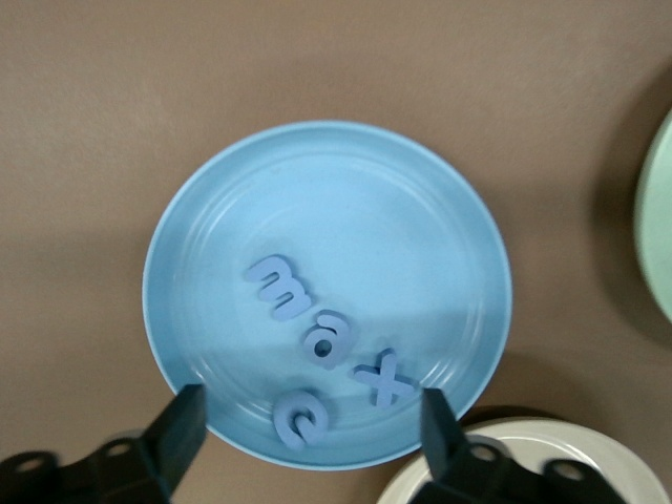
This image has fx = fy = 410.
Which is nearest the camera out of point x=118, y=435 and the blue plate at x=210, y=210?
blue plate at x=210, y=210

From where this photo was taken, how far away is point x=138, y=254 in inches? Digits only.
9.3

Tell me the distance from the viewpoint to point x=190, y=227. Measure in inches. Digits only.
8.5

